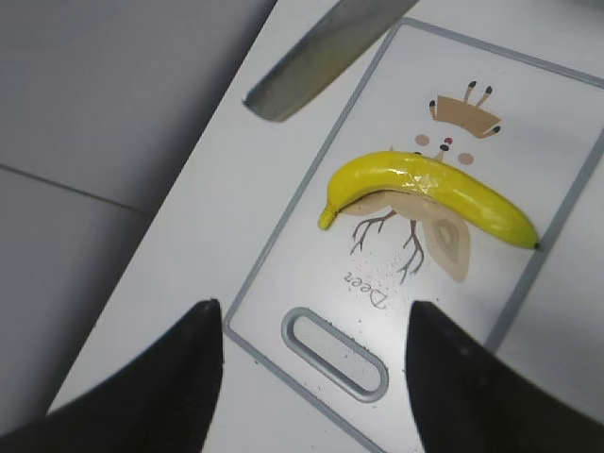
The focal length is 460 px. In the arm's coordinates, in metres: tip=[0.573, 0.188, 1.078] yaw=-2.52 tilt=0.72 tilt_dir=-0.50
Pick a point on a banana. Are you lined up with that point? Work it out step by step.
Banana: at (384, 170)
Spot straight below the gripper: (436, 344)
Error right in the picture: about -0.028 m
Error up in the picture: about 0.146 m
Picture right, in the arm's axes = (cos(yaw), sin(yaw)) = (cos(-2.52), sin(-2.52)) = (-0.813, -0.582)
Picture up, in the arm's axes = (-sin(yaw), cos(yaw)) = (0.582, -0.813)
Move = error right * picture right + error up * picture up = -0.028 * (-0.813, -0.582) + 0.146 * (0.582, -0.813) = (0.108, -0.102) m
Goal = tip + move = (0.573, 0.188) + (0.108, -0.102) = (0.681, 0.086) m
Distance to move = sqrt(0.108^2 + (-0.102)^2) = 0.149 m
Lined up (within 0.02 m)? 0.149 >= 0.02, so no
